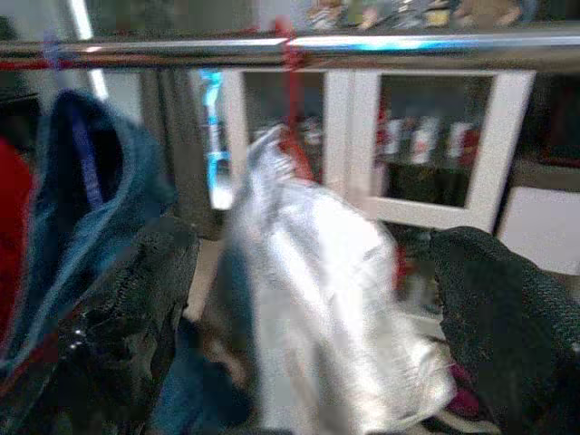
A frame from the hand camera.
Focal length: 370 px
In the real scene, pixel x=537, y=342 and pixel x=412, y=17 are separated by 906mm, point to point.
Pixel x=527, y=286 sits 67mm from the camera.
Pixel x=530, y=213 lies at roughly 842mm from the camera.
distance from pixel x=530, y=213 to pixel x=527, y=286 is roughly 928mm
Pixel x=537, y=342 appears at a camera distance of 63mm.
